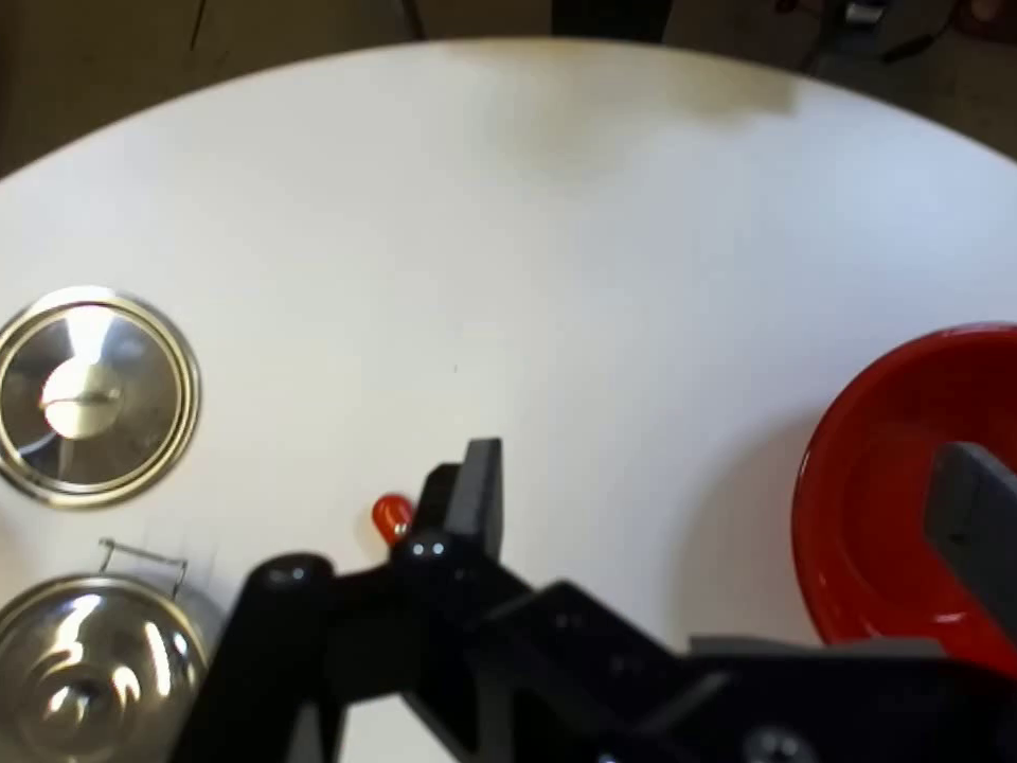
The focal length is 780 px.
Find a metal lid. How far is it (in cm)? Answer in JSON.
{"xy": [86, 377], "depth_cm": 35.8}
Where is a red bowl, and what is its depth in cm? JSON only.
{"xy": [995, 385], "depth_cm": 33.2}
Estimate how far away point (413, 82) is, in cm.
36.9
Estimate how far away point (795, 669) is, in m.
0.095
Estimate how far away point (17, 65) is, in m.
1.122
